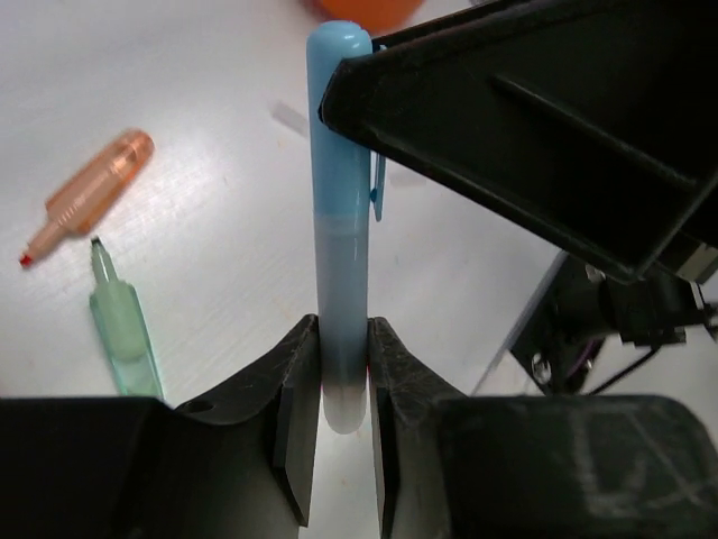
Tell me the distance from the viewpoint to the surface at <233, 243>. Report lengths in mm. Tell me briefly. The distance between the lens and the surface at <233, 243> is 331 mm.
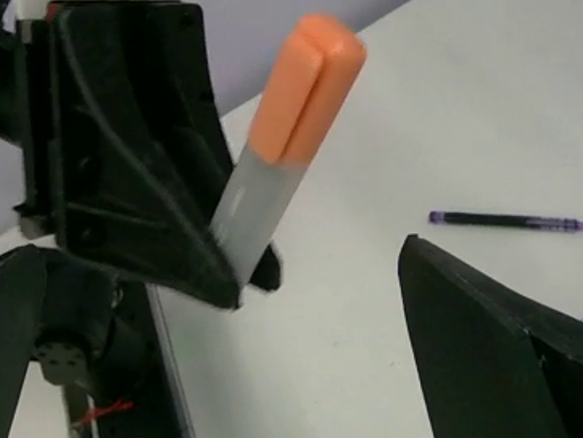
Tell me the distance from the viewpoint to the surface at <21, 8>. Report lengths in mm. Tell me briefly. The distance between the lens and the surface at <21, 8> is 227 mm.
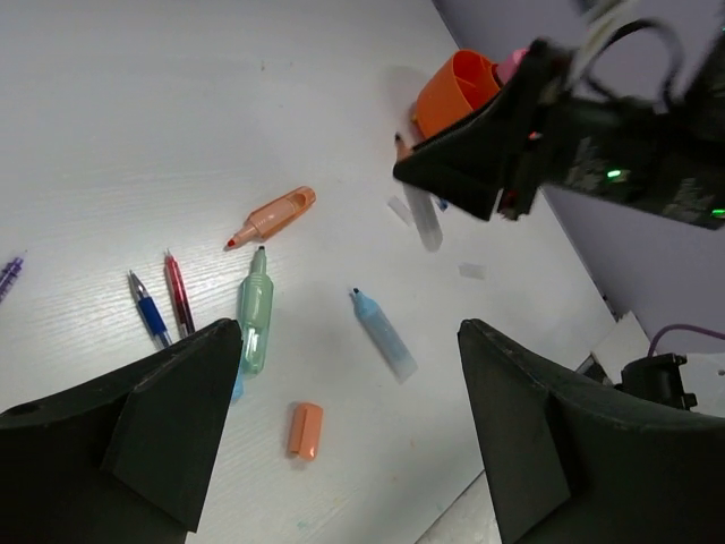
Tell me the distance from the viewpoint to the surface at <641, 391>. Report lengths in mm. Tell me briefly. The distance between the lens and the surface at <641, 391> is 491 mm.
